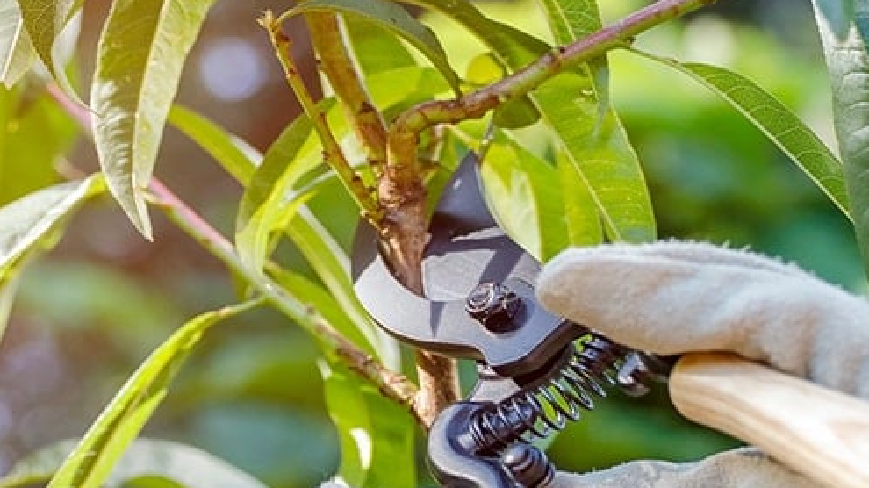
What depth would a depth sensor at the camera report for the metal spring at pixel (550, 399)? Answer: 69.4 cm
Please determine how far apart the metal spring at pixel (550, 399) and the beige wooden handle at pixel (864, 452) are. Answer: 14.2 cm
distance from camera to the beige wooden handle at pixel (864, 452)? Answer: 58.0 cm
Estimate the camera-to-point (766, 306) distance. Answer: 63.7 cm
